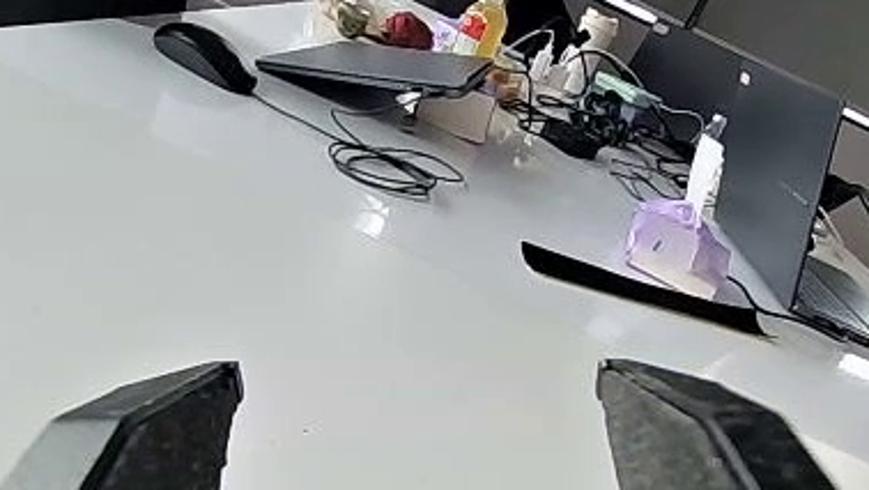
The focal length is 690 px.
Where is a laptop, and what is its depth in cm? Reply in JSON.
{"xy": [787, 194], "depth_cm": 83.3}
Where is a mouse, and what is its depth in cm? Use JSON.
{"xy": [185, 44], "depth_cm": 67.2}
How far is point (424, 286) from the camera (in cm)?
48.5
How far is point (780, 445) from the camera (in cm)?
6.9
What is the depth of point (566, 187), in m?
0.902
